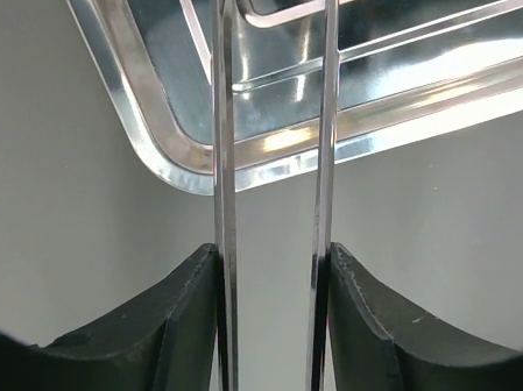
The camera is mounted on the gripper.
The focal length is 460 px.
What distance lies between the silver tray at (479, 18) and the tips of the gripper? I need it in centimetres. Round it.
13 cm

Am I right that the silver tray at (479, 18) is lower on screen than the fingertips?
no

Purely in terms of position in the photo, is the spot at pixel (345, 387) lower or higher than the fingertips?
lower

